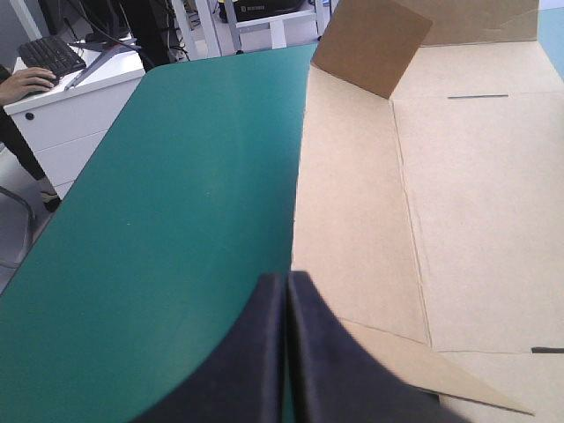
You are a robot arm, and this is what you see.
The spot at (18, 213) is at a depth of 147.1 centimeters.
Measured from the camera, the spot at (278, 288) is 10.4 centimeters away.
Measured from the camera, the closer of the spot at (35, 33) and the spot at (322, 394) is the spot at (322, 394).
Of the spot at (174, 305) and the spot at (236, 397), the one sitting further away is the spot at (174, 305).
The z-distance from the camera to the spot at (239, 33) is 203.6 centimeters.
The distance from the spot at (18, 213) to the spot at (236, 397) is 165.0 centimeters.
